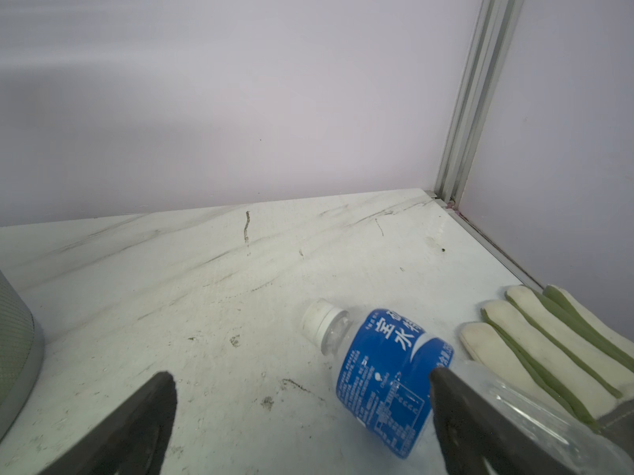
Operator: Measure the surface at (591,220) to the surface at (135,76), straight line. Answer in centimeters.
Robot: 52 centimeters
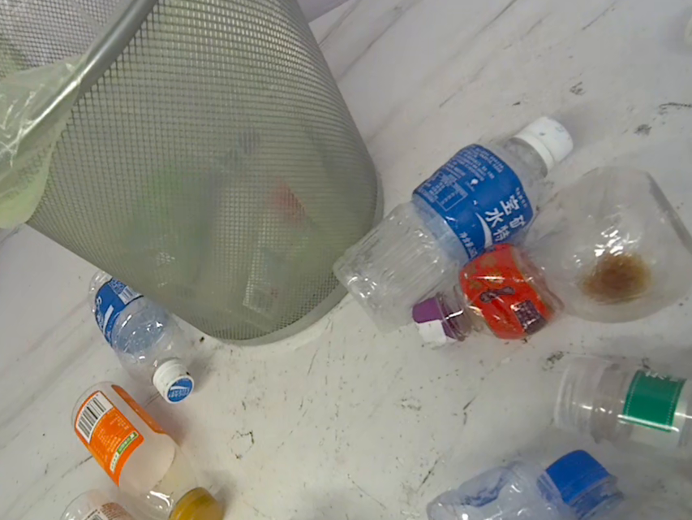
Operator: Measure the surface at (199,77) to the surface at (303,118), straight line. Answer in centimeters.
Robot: 9 centimeters
